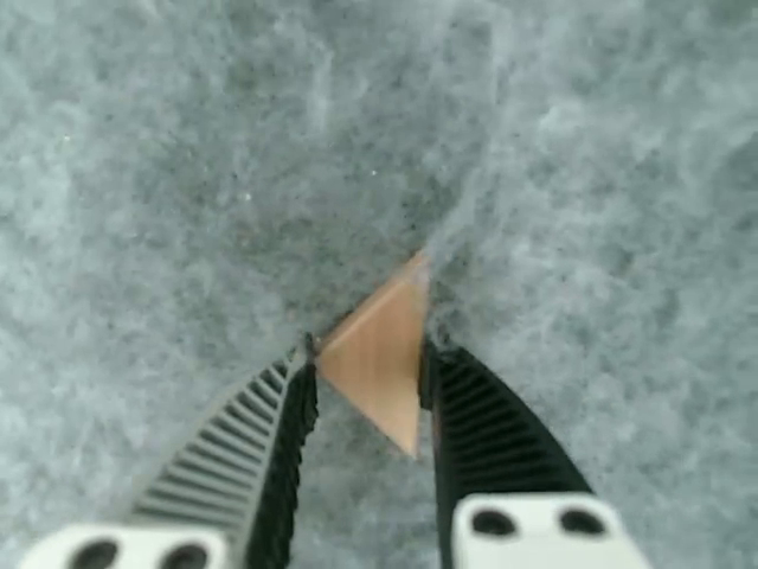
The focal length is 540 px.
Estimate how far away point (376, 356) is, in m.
0.11
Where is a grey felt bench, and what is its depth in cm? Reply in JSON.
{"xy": [178, 155], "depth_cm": 11.3}
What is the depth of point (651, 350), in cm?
12.3
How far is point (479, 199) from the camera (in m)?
0.12
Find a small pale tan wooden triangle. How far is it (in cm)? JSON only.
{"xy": [381, 337], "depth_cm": 11.2}
